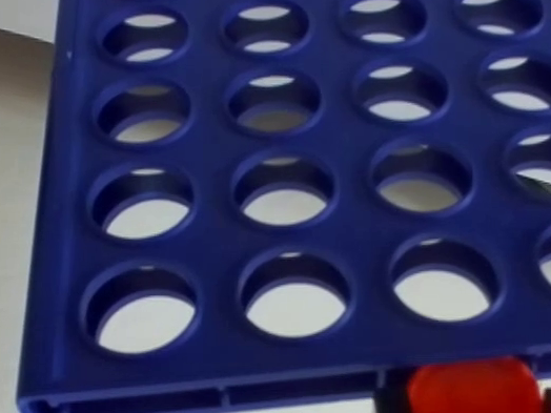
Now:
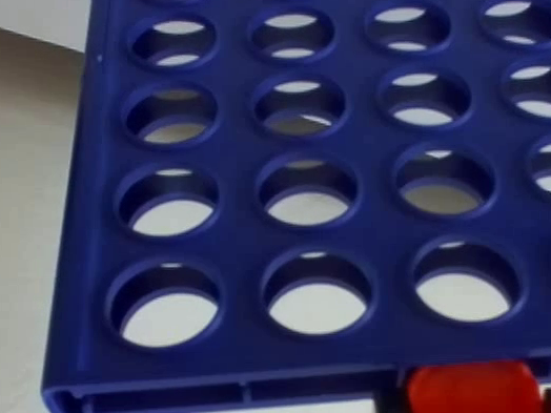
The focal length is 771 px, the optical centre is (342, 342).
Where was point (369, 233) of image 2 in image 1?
[346, 232]
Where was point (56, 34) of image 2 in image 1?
[30, 26]
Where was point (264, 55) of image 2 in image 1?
[237, 48]
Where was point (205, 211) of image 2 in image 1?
[180, 211]
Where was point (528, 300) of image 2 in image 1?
[507, 297]
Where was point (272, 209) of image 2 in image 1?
[248, 208]
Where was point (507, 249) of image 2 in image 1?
[485, 246]
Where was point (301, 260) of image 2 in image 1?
[278, 260]
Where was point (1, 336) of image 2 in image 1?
out of view
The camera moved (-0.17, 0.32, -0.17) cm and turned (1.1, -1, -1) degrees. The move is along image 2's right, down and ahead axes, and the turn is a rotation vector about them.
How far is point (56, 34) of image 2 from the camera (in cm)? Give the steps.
In image 1: (30, 26)
Lens distortion: small
With the camera's turn undone = (30, 26) rotated by (-1.1, 1, 1) degrees = (53, 40)
Parallax in y = 40 − 34 = 6 px, too small to triangulate
Estimated depth ≈ 35.6 cm
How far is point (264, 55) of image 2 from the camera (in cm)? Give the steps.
In image 1: (237, 48)
Lens distortion: small
With the camera's turn undone = (237, 48) rotated by (-1.1, 1, 1) degrees = (256, 64)
Parallax in y = 64 − 55 = 9 px, too small to triangulate
Estimated depth ≈ 21.5 cm
